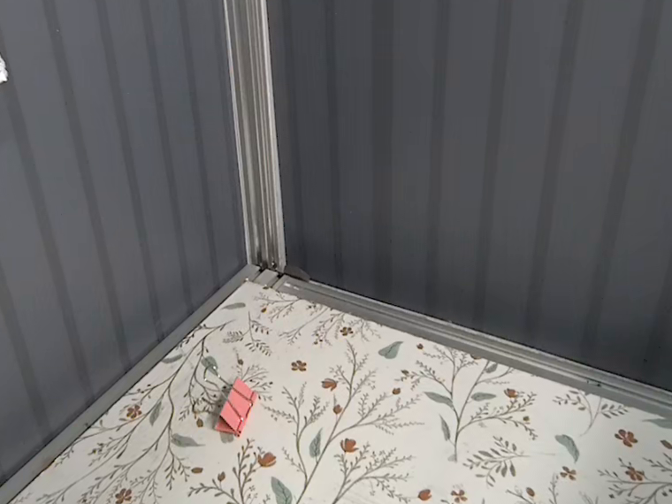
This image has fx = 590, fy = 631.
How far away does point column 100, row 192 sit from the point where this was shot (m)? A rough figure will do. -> 0.56
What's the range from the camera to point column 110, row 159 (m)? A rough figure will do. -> 0.56
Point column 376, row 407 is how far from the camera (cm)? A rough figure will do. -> 59
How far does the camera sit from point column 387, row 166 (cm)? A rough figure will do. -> 71
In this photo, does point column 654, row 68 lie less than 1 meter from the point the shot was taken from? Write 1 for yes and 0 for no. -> 1
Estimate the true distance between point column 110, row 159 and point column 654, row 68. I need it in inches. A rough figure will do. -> 19
